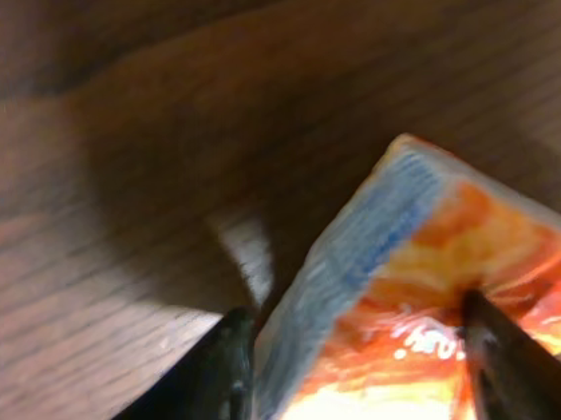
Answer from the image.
- What left-right shift would put the TCP in line with the snack bag near (437, 234) in mm? Count right as positive.
= +17
- How much up or down, in tool terms, separates the jaws' aim from the snack bag near (437, 234) in mm? Positive means up.
= +29
